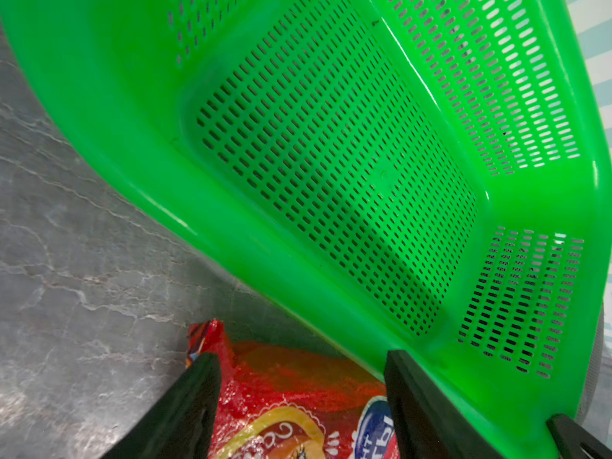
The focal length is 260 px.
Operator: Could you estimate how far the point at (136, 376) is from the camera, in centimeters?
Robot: 14.3 cm.
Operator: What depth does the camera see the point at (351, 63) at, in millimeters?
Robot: 207 mm.
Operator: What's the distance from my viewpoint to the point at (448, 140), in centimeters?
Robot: 26.5 cm.
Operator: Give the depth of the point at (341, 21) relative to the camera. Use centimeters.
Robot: 20.4 cm.
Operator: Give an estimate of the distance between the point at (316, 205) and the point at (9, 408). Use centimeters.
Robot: 19.0 cm.
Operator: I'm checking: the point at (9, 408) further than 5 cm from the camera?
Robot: Yes.
